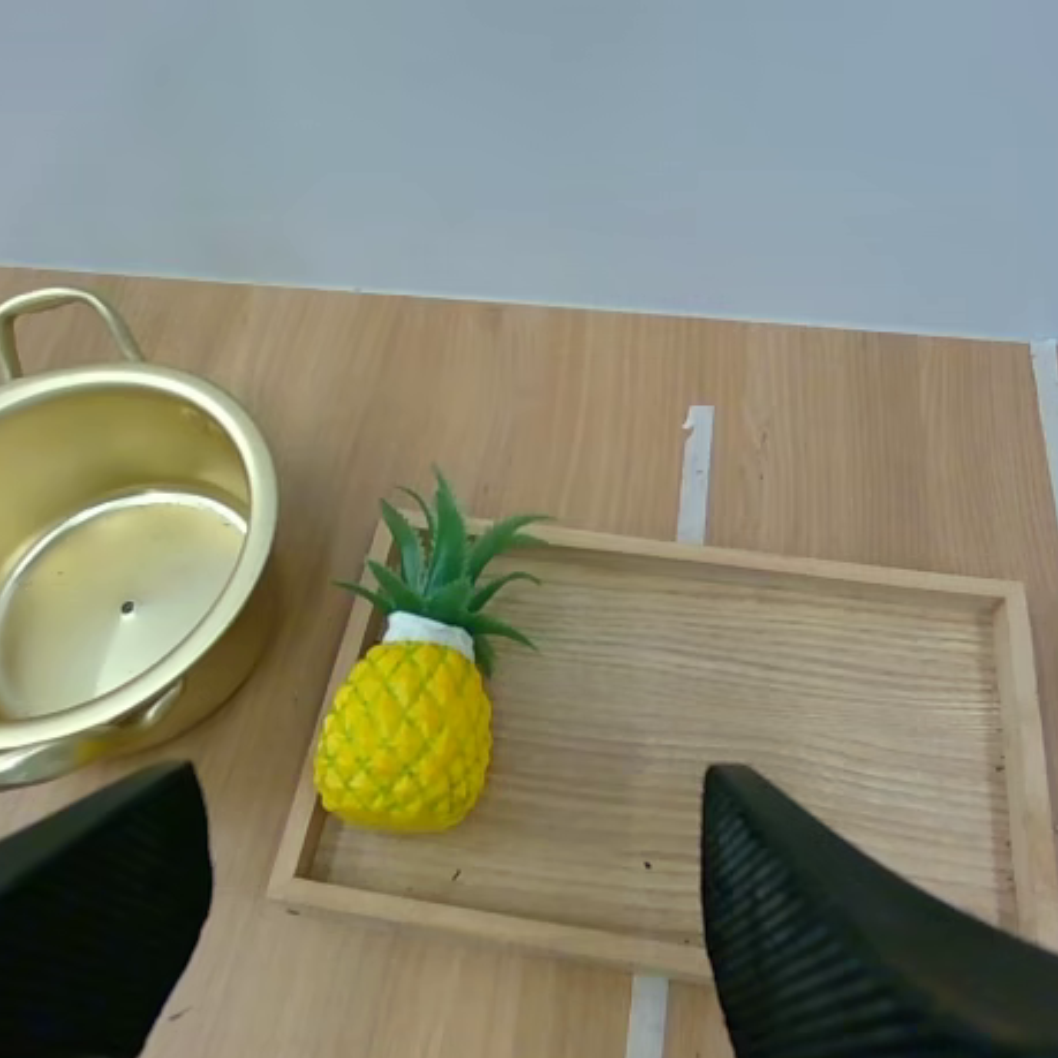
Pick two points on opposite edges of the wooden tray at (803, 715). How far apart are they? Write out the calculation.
True size ≈ 16.6 cm
Edges: (654, 999), (709, 550)
Apparent size = √((709 − 654)² + (999 − 550)²) = 452 px
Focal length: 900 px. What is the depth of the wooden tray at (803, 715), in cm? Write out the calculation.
Depth = focal length × true size / apparent size = 900 × 16.6 / 452 = 33.1 cm
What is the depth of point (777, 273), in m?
0.426
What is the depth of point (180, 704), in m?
0.329
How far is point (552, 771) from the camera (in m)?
0.335
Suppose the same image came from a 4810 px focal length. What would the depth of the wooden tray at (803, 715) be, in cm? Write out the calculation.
Depth = focal length × true size / apparent size = 4810 × 16.6 / 452 = 176.7 cm
